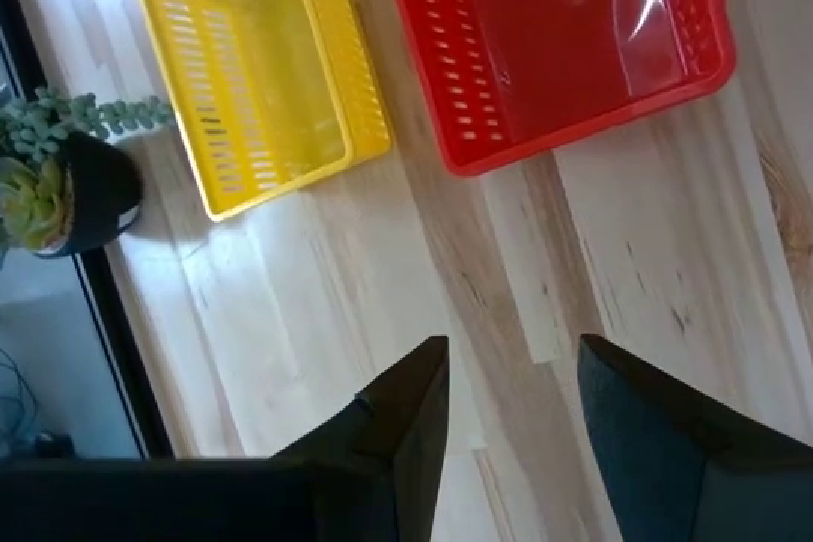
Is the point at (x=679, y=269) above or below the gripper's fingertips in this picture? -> In the picture, the point at (x=679, y=269) is above the gripper's fingertips.
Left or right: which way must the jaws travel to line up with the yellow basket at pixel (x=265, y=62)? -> In this image, the yellow basket at pixel (x=265, y=62) sits on the gripper's left.
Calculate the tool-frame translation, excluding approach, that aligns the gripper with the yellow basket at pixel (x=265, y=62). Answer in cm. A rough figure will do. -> To center the yellow basket at pixel (x=265, y=62) on the tool axis, the gripper moves 15 cm to the left and 8 cm up.
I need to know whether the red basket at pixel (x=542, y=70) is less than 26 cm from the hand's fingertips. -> yes
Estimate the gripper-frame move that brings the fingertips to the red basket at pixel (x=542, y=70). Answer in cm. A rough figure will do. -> Measured from the fingertips in the gripper frame, the red basket at pixel (x=542, y=70) lies 2 cm to the right, 7 cm up and 17 cm forward.
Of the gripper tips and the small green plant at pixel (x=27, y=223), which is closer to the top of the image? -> The small green plant at pixel (x=27, y=223) is nearer the top of the image than the gripper tips.
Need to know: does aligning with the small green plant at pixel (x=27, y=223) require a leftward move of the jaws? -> yes
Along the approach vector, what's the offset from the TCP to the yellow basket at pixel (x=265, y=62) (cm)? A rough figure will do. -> Along the tool axis, the yellow basket at pixel (x=265, y=62) sits beyond the tool tip by 25 cm.
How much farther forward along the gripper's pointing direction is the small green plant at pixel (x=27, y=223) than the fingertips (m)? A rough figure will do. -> Measured along the approach axis, the fingertips are short of the small green plant at pixel (x=27, y=223) by 0.22 m.
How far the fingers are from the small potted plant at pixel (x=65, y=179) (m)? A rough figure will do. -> From the fingertips, the distance to the small potted plant at pixel (x=65, y=179) comes to 0.39 m.
